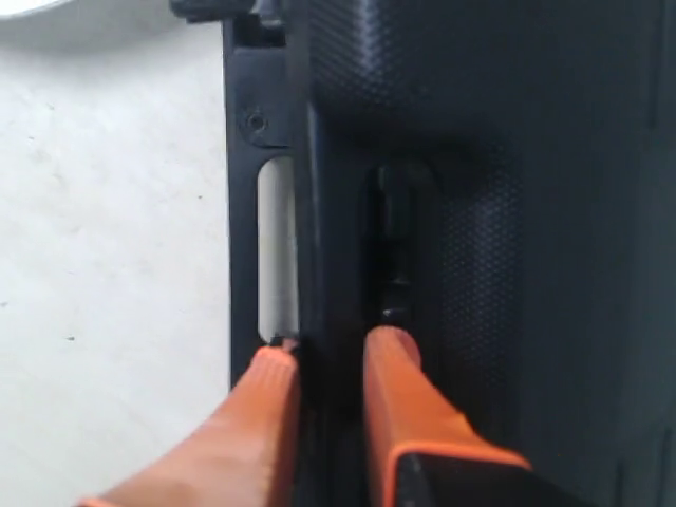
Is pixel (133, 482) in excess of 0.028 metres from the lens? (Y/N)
Y
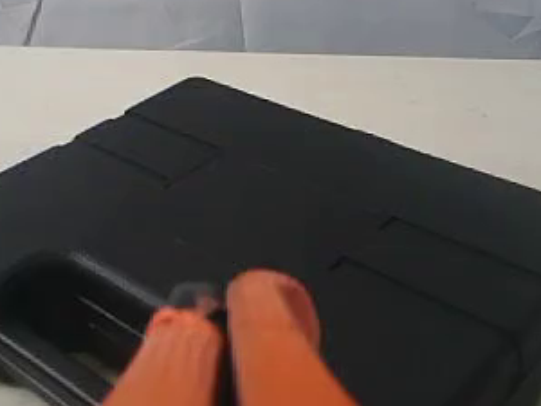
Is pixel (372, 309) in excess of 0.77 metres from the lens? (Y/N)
N
